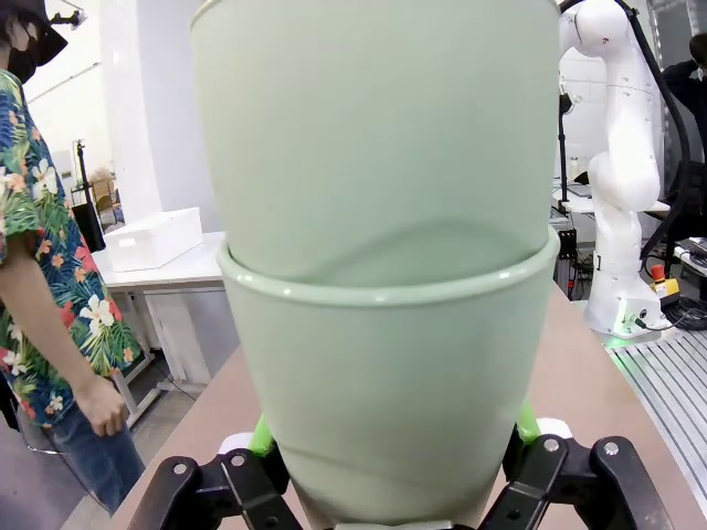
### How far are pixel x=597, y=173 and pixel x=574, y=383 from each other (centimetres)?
Approximately 50.3cm

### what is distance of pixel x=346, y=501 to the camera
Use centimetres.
Approximately 9.2cm

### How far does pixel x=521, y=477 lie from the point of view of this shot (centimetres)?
Approximately 7.9cm

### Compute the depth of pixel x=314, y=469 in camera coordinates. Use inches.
Approximately 3.6in

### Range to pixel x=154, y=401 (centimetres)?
Approximately 209.0cm

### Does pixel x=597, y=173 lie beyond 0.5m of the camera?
Yes

